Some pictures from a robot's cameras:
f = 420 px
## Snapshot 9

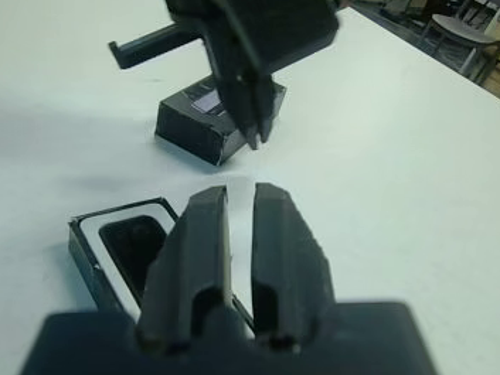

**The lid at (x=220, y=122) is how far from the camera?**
28.4 cm

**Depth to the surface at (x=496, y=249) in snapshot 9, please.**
31.1 cm

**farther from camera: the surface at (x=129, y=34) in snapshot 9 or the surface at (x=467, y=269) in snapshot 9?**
The surface at (x=129, y=34) in snapshot 9

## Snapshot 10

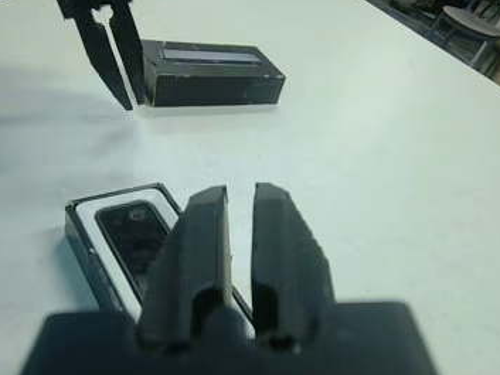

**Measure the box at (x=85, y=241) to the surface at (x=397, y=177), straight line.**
24.6 cm

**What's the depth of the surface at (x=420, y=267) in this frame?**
25.9 cm

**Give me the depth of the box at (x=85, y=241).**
17.6 cm

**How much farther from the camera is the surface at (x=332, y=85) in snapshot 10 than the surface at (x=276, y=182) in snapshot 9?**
13.9 cm

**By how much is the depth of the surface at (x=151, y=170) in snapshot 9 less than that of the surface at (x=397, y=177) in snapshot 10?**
6.6 cm

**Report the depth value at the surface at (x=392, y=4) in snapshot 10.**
465.3 cm

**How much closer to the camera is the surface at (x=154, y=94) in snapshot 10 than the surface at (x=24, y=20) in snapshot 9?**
8.1 cm

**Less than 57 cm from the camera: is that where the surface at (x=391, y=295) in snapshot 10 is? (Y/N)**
Y

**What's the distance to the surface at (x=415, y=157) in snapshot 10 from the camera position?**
37.1 cm

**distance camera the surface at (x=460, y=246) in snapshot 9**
30.0 cm

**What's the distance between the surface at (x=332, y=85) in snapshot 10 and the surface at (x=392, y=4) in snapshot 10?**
482.0 cm

